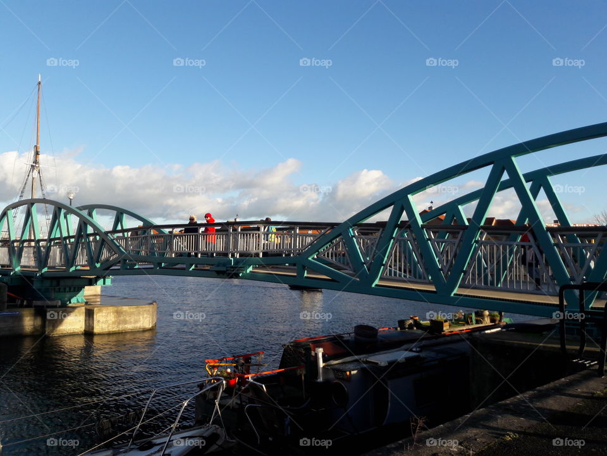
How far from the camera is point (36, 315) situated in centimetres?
4169

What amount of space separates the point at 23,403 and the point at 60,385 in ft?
10.7

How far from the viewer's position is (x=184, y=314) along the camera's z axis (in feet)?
162

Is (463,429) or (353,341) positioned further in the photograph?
(353,341)

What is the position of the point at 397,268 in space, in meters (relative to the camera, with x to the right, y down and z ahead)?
(3.14, 1.34, 15.64)

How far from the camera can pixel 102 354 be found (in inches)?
1379

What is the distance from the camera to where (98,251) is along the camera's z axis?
102 feet

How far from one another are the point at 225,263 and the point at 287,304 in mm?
38663

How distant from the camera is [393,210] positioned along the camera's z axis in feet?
49.8

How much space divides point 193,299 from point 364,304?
23266mm

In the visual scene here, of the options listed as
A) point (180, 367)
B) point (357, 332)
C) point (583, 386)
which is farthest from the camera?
point (180, 367)

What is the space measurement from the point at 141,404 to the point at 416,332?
14884mm

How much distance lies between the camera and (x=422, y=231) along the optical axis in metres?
14.5

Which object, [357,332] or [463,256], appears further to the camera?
[357,332]

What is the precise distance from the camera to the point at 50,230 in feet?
125

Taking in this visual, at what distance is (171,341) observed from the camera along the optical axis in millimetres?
37906

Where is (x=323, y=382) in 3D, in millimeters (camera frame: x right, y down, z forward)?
(664, 5154, 15586)

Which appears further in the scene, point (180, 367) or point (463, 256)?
point (180, 367)

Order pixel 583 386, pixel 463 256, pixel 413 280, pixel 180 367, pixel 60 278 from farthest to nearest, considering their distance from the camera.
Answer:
pixel 60 278 → pixel 180 367 → pixel 413 280 → pixel 463 256 → pixel 583 386

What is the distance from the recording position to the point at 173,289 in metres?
79.8

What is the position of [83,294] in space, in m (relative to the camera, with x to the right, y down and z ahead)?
(-21.04, 6.37, 44.62)

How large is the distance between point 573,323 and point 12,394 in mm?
28714

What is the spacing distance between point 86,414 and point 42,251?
22.5 metres
